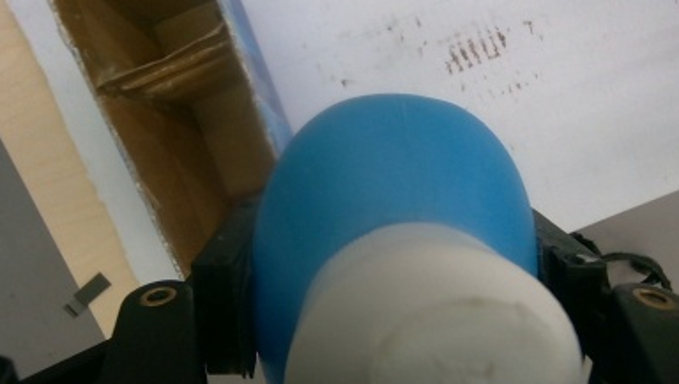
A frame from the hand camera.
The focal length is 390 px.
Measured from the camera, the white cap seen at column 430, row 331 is 5.2 cm away.
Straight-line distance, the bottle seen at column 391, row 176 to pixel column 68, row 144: 48.8 cm.
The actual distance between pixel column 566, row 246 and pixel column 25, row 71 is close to 55.2 cm.
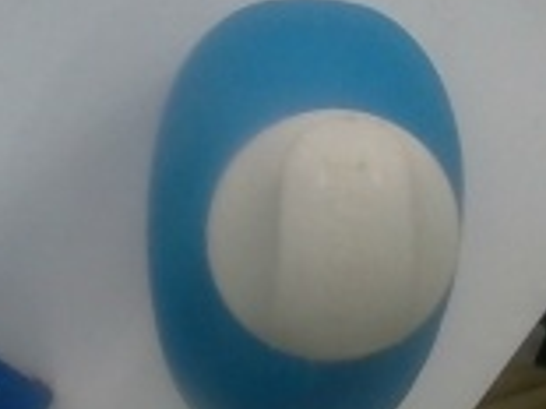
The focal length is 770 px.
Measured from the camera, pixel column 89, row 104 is 27.8 cm away.
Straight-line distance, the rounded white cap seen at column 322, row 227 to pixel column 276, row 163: 1.0 cm.
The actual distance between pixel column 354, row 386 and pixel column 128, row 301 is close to 18.8 cm.
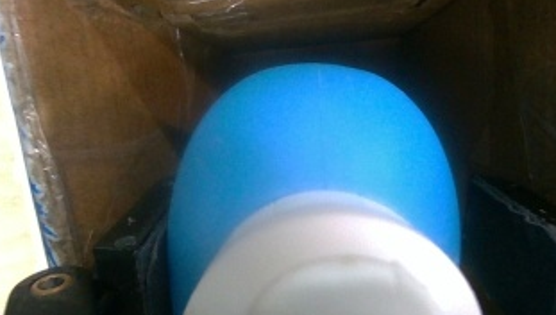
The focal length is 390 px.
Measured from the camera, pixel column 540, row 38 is 8.3 cm away.
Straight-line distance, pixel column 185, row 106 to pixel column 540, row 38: 9.0 cm.
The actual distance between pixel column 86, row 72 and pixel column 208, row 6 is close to 5.5 cm.
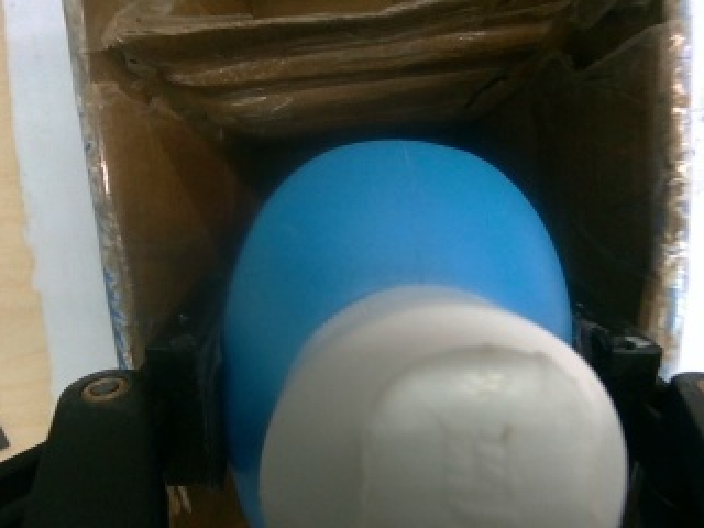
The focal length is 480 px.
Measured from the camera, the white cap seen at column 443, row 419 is 5.5 cm away.
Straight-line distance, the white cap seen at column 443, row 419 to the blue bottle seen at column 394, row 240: 3.4 cm.
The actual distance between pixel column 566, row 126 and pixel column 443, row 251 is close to 5.4 cm.
